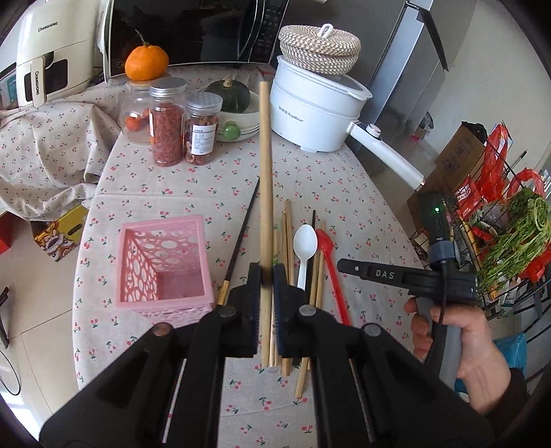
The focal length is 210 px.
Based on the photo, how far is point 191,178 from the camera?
1.096ft

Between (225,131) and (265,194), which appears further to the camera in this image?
(225,131)

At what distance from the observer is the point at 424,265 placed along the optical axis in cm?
42.3

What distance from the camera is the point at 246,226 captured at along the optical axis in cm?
30.6

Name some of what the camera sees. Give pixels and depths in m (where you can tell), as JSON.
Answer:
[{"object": "green squash", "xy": [238, 107], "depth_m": 0.374}, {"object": "orange", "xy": [146, 62], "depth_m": 0.242}, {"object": "wire rack", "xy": [499, 224]}, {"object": "bamboo chopstick", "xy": [265, 165], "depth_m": 0.119}, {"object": "white electric pot", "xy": [317, 107], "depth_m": 0.373}, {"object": "pink perforated basket", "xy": [161, 261], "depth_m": 0.206}]

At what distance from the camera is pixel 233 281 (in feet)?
0.828

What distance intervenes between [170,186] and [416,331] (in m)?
0.383

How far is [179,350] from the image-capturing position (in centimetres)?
6.0

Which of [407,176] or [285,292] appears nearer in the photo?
[285,292]

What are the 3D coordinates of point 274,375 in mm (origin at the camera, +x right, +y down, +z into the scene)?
(10, 178, 189)

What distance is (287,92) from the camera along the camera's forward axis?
0.384 metres

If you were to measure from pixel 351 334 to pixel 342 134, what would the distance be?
0.460 metres

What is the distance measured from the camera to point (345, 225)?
14.21 inches

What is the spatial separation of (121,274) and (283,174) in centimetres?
33.1

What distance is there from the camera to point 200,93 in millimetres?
292

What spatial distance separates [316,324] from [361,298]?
257 millimetres

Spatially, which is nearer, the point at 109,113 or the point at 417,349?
the point at 417,349

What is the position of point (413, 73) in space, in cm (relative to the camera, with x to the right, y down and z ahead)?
(45.7, -44.7, 42.4)
